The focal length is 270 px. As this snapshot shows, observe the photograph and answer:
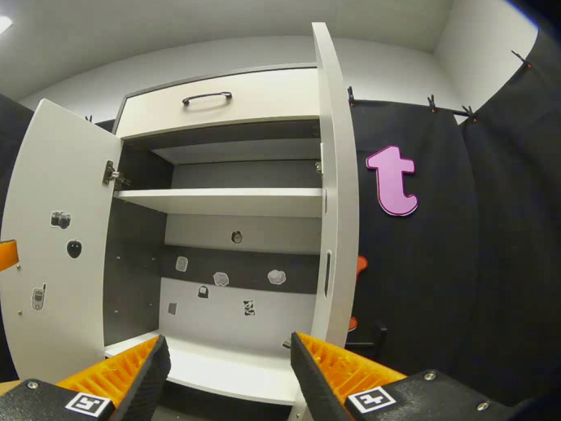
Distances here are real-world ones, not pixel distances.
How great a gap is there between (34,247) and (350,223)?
53.4 cm

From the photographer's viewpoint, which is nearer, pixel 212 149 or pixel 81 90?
pixel 212 149

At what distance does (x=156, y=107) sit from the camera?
58.1cm

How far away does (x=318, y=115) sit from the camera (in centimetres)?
51.1

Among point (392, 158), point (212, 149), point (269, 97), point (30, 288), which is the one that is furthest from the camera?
point (392, 158)

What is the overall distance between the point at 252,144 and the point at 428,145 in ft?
2.49

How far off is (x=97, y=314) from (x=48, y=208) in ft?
1.12

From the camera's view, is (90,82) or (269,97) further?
(90,82)

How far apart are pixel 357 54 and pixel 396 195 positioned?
1002 mm

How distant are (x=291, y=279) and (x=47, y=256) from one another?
647 mm

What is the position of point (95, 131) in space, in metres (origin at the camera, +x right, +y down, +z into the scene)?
(-0.434, -0.227, 0.488)

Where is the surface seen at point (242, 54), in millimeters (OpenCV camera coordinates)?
(-182, -1125, 1370)

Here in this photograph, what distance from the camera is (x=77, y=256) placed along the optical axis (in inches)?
17.78

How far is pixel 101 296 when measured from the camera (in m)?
0.52

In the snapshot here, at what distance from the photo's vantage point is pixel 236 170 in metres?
0.81

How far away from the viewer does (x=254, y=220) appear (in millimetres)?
793

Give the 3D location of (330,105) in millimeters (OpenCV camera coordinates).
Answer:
(47, -100, 205)

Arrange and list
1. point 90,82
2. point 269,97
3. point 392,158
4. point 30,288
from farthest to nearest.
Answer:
point 90,82 > point 392,158 > point 269,97 > point 30,288

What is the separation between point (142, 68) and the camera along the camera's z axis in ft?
4.49

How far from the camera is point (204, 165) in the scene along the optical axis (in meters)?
0.83

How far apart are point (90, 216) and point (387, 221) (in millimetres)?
928

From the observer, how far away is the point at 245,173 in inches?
31.66

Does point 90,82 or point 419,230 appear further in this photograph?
point 90,82
